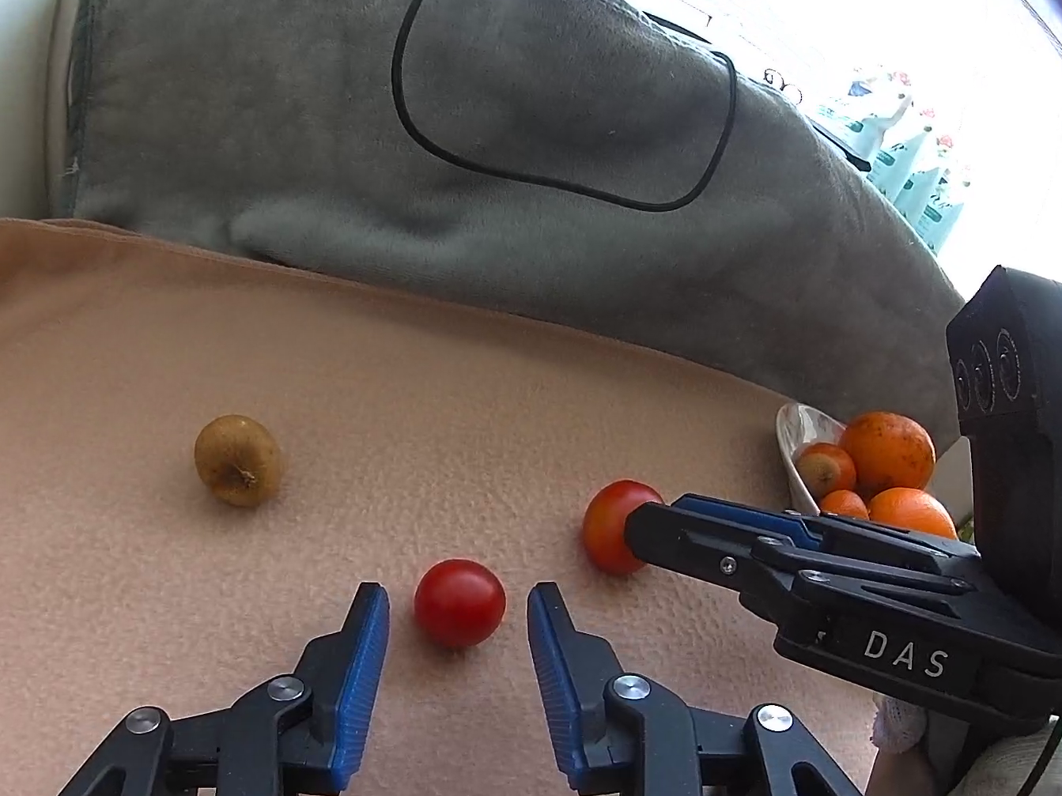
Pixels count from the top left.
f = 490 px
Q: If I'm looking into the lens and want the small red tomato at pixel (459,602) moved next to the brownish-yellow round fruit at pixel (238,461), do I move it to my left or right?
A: right
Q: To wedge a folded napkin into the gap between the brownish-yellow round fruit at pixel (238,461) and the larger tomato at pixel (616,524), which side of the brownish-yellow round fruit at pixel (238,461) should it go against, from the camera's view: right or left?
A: right
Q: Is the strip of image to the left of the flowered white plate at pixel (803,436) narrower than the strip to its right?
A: no
